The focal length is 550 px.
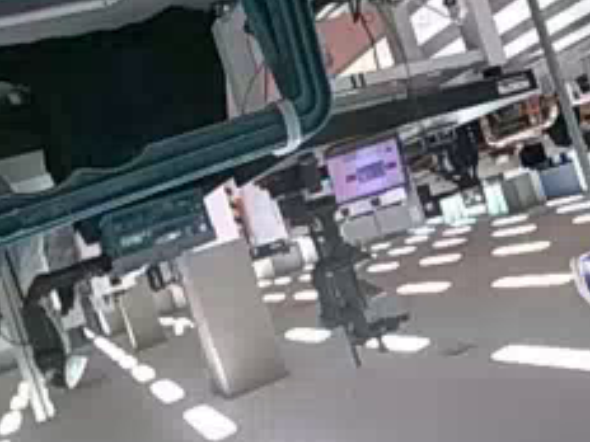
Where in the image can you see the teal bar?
(278, 46)

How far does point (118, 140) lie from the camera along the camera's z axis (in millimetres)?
2169

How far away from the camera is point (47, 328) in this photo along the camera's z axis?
240.8 centimetres

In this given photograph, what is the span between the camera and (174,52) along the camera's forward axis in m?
2.277

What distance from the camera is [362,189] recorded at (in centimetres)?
216.9

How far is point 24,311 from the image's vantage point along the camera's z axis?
7.779 feet

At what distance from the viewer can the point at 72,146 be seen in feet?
6.989

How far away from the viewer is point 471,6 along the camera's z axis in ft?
7.757
